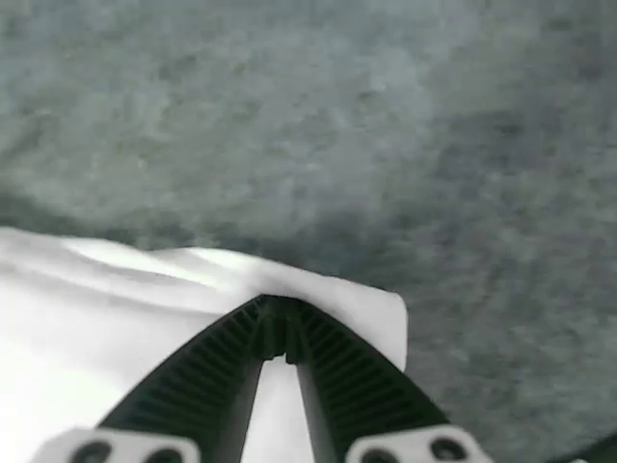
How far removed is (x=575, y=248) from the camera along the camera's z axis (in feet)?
0.39

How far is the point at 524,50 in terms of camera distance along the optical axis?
102 mm

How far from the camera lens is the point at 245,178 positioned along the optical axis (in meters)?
0.10

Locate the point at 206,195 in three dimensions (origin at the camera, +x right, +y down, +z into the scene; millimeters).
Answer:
(-27, -9, 106)

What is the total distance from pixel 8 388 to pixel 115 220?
6.1 centimetres

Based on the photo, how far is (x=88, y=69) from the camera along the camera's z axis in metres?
0.10

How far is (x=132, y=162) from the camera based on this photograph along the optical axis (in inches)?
4.03

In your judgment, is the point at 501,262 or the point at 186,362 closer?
the point at 186,362

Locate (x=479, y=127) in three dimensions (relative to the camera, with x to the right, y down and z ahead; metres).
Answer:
(0.039, -0.025, 0.106)

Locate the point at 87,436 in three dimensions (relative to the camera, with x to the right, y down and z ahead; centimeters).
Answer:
(-3.8, 3.4, 7.2)

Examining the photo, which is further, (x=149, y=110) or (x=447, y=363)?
(x=447, y=363)

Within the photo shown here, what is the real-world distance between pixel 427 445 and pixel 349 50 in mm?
82

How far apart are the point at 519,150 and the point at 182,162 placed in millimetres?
83

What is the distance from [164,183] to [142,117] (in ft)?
0.05

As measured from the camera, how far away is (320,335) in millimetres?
109

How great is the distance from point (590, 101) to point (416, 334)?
0.07 metres

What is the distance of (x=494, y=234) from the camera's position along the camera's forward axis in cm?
11.5

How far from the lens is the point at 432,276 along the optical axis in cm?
11.7

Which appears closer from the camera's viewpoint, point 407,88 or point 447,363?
point 407,88

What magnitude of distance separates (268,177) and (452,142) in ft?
0.15

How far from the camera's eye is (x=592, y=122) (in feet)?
0.36
